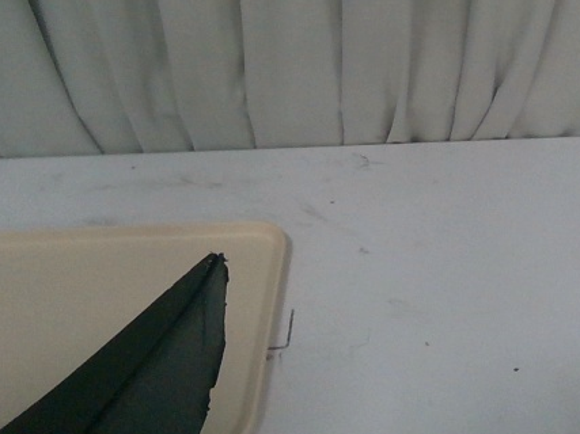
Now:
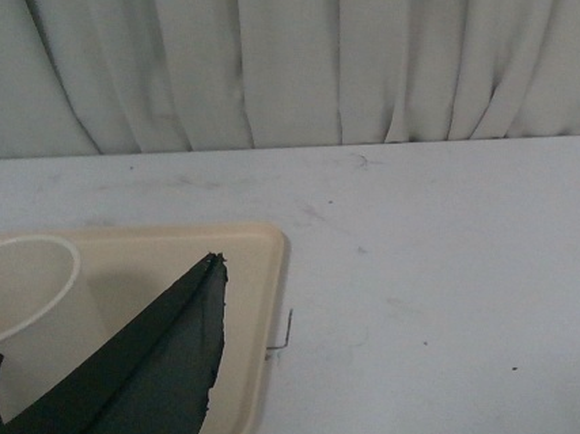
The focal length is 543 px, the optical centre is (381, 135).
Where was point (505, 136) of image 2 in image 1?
[507, 136]
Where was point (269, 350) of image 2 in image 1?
[271, 350]
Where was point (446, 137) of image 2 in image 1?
[448, 138]
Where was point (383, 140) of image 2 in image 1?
[385, 140]
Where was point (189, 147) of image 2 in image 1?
[191, 146]
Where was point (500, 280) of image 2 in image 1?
[502, 281]
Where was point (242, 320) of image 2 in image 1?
[243, 320]
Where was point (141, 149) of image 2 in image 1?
[143, 149]
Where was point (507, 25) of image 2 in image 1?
[509, 25]
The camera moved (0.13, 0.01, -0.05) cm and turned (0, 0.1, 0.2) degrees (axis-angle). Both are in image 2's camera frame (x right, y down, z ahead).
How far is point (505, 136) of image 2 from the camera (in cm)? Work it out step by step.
In image 1: (507, 136)
Lens distortion: small
With the camera's turn undone = (507, 136) rotated by (0, -0.1, -0.2) degrees = (506, 136)
Disparity in x = 506 − 505 = 1 px, too small to triangulate
Depth ≈ 64.7 cm
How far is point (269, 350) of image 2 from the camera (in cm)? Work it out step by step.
In image 1: (271, 350)
Lens distortion: small
With the camera's turn undone = (271, 350) rotated by (0, -0.1, -0.2) degrees = (271, 350)
Disparity in x = 271 − 269 = 2 px, too small to triangulate
Depth ≈ 39.4 cm
